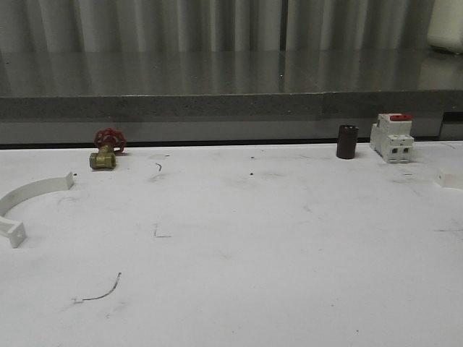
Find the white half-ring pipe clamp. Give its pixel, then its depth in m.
(17, 233), 0.386 m
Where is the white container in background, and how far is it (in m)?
(445, 29), 1.014 m
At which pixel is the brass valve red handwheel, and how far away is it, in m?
(107, 139), 0.602 m
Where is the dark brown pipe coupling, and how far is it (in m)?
(347, 142), 0.577 m
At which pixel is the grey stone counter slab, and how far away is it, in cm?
(36, 85), 128.8 cm
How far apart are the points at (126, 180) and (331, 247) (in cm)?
31.5
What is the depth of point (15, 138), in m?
0.66
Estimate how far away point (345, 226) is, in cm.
41.8
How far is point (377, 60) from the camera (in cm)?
128.3
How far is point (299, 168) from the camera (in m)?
0.57
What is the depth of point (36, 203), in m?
0.48
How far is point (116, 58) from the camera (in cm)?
124.6
